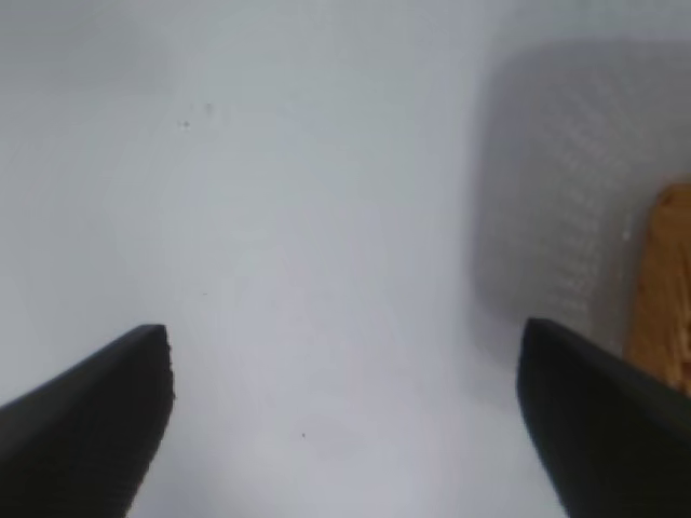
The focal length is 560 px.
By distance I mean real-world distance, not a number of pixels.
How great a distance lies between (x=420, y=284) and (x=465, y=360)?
0.054m

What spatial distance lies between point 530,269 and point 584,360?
21.9cm

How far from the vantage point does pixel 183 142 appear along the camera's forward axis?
286 mm

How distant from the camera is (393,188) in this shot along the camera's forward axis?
0.972 feet

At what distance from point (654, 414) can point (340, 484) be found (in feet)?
0.938

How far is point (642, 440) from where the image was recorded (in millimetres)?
79

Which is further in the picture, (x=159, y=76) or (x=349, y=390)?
(x=349, y=390)

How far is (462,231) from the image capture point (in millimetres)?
303

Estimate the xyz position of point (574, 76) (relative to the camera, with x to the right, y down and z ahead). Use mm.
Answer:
(113, -86, 286)

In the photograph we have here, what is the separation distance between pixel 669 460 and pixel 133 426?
0.088 meters

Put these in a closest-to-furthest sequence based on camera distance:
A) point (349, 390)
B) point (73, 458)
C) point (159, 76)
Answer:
point (73, 458) → point (159, 76) → point (349, 390)

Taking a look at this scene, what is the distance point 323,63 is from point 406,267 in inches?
4.55

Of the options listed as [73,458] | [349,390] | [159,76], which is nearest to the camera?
[73,458]

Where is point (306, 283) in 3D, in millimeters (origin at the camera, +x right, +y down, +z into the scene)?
(-26, 21, 307)

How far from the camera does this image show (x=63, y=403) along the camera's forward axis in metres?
0.084

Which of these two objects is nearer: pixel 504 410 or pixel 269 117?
pixel 269 117

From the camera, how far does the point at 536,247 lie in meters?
0.307

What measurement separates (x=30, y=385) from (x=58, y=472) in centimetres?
27.6

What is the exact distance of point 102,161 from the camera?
287mm

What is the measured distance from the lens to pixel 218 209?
0.295 metres

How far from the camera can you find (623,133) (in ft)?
0.964

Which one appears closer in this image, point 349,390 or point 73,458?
point 73,458

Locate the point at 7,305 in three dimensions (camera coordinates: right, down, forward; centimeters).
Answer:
(-18.6, 3.3, 30.2)
